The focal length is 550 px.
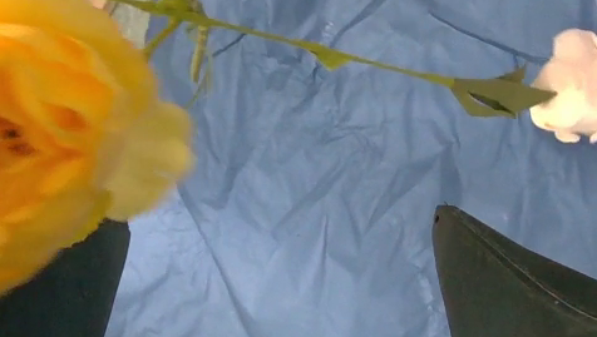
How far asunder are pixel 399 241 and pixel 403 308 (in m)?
0.04

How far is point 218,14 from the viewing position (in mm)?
421

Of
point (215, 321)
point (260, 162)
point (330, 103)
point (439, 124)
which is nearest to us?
point (439, 124)

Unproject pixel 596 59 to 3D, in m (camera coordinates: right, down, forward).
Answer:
(0.127, -0.047, 0.229)

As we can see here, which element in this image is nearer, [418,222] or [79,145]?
[79,145]

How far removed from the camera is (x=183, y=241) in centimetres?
51.6

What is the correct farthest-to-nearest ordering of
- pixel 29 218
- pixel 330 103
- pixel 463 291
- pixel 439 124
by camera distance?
1. pixel 330 103
2. pixel 439 124
3. pixel 463 291
4. pixel 29 218

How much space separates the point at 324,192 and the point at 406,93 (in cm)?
9.5

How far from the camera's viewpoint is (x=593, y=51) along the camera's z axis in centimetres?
23.1

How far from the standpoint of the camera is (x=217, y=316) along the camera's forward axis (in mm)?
485

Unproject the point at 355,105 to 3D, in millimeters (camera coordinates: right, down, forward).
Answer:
(38, -42, 360)

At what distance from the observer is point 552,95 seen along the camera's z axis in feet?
0.78

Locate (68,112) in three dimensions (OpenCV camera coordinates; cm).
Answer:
(-2.7, -0.7, 6.3)

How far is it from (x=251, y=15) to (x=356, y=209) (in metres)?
0.16

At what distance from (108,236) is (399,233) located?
23.3cm

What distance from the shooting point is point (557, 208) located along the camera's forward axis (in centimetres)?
27.0

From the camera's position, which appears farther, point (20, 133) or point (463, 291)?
point (463, 291)

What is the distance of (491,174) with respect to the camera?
295 millimetres

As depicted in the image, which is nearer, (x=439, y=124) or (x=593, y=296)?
(x=593, y=296)

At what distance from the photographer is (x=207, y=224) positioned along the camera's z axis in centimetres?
48.8

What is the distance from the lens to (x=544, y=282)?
0.293 ft

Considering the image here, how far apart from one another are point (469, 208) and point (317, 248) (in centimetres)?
12.4

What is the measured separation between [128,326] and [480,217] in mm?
364
